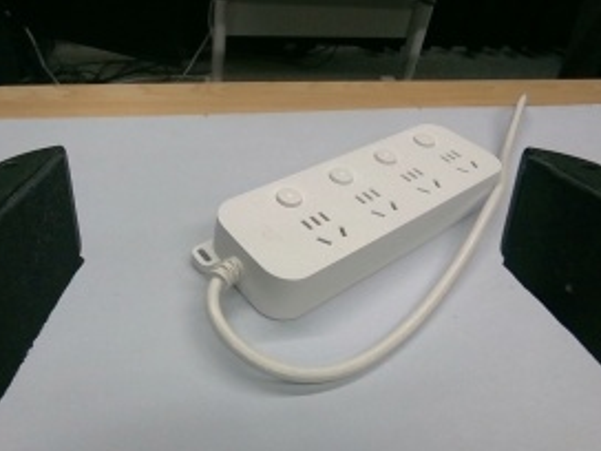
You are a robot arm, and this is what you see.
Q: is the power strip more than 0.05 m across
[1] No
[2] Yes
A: [2] Yes
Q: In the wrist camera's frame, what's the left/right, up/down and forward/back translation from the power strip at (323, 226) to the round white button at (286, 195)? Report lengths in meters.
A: 0.019 m to the left; 0.017 m up; 0.017 m forward
